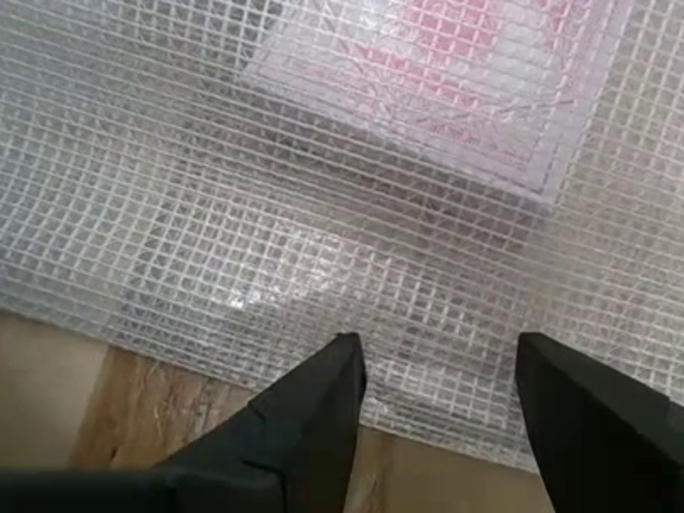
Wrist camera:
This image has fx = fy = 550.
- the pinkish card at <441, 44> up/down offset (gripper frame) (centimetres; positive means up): 6.1
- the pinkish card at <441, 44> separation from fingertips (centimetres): 7.2
